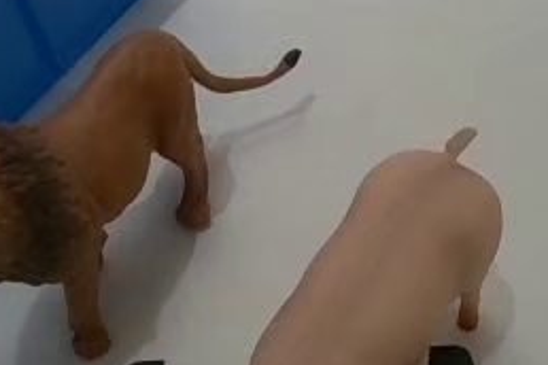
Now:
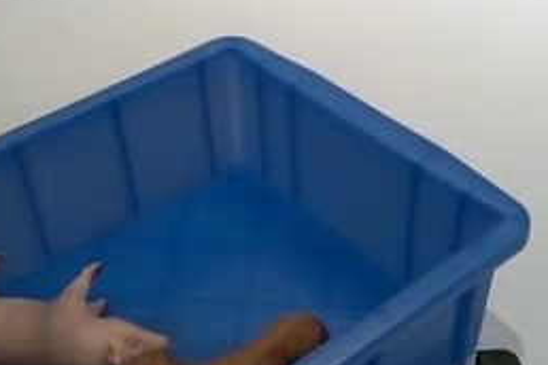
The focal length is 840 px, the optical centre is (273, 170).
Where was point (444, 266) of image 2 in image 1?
out of view
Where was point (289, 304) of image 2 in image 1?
out of view
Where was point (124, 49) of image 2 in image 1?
out of view
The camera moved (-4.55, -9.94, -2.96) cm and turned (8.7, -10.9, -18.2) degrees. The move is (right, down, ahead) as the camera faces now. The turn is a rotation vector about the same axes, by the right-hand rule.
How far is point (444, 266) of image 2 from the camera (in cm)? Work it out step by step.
Same point in image 1: out of view, so can't triangulate
Depth ≈ 27.8 cm
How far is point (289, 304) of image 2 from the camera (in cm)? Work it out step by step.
Same point in image 1: out of view, so can't triangulate
Depth ≈ 35.9 cm
